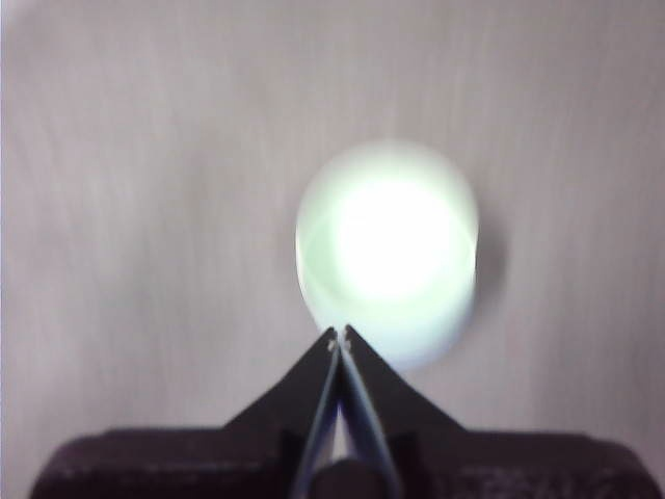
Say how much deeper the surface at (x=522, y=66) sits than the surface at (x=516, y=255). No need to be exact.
The surface at (x=522, y=66) is farther by 0.12 m.
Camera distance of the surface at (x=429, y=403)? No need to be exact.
Around 0.09 m.
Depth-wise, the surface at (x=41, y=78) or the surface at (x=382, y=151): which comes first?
The surface at (x=382, y=151) sits closer.
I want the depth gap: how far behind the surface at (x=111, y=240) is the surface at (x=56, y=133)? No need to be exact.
The surface at (x=56, y=133) sits 0.11 m further back.
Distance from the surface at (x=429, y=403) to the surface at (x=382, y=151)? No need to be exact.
0.45 m or so.
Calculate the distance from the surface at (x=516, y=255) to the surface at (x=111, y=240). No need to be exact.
The distance is about 0.42 m.
